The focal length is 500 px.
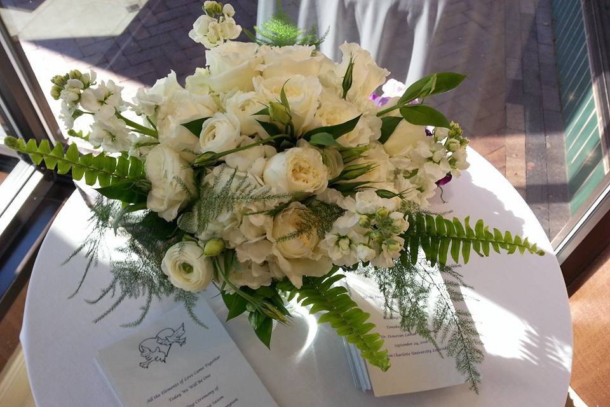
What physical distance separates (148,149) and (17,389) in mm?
1178

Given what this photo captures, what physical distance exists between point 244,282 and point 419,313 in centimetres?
28

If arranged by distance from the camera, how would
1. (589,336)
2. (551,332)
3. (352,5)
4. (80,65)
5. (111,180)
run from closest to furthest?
(111,180)
(551,332)
(589,336)
(352,5)
(80,65)

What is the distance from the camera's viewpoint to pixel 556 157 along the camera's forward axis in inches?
73.8

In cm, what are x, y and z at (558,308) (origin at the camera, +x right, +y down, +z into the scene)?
(51, 21, 101)

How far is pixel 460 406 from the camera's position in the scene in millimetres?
865

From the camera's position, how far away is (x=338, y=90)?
2.31 ft

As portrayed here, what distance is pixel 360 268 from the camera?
886 millimetres

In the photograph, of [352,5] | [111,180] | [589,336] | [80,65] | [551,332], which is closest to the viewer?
[111,180]

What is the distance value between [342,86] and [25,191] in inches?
60.7

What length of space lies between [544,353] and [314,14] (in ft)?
4.16

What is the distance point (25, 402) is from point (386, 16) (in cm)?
161

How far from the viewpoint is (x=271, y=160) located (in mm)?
629

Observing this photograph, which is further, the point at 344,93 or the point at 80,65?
the point at 80,65

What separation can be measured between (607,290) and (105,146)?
1339 mm

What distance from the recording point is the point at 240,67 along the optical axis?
67cm

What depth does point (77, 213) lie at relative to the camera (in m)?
1.09

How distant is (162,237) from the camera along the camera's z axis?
2.39ft

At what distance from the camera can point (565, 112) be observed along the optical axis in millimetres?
1841

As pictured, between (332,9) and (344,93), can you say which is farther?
(332,9)

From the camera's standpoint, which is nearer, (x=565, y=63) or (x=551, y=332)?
(x=551, y=332)

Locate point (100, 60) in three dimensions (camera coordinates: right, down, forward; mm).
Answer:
(-821, -572, 2002)

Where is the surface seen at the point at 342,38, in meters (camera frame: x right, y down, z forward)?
(0.13, -0.57, 1.72)
